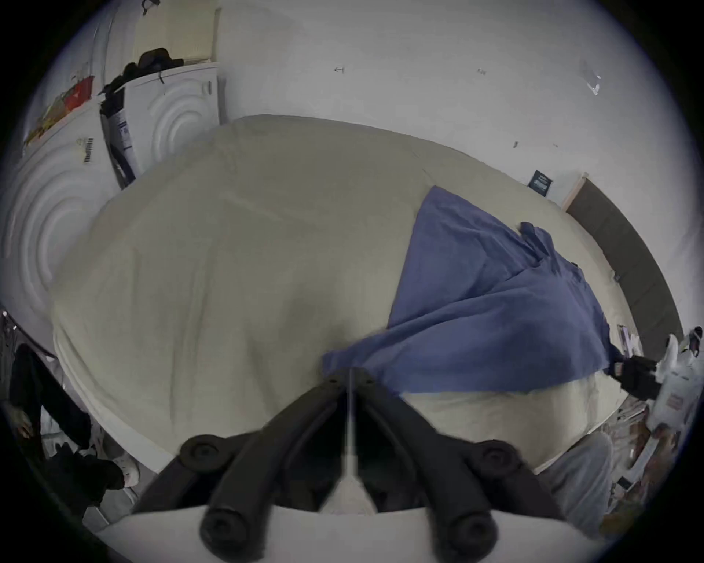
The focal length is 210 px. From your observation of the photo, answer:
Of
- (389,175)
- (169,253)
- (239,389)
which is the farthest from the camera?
(389,175)

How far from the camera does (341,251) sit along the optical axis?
248 millimetres

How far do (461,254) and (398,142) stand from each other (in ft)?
1.99

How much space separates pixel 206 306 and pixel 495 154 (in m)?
1.34

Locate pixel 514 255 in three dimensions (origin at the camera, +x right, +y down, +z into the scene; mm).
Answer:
(299, -50, 306)

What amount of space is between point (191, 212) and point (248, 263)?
16.8cm

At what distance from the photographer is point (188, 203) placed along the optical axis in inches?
10.44

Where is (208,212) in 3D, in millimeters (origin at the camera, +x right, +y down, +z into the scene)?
(-220, -107, 257)

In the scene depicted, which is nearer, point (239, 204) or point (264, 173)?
point (239, 204)

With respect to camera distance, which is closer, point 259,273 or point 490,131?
point 259,273

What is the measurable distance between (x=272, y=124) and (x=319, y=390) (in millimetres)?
903

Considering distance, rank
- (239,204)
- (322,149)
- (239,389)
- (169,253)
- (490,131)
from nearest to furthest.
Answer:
(239,389)
(169,253)
(239,204)
(322,149)
(490,131)

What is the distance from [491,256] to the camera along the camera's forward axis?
0.29 metres

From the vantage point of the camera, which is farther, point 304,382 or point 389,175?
point 389,175

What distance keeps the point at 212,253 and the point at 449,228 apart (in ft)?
1.13

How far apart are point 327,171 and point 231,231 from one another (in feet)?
0.75

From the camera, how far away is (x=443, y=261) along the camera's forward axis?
0.867 ft

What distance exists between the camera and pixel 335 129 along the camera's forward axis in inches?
25.06

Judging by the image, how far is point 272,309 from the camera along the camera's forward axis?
19.1cm

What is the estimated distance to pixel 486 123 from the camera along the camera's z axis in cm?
69.9

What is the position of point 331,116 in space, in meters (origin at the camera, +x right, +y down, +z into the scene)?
(-0.103, -0.823, 0.814)

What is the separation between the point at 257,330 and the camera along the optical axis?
0.18m

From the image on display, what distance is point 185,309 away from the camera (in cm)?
16.9
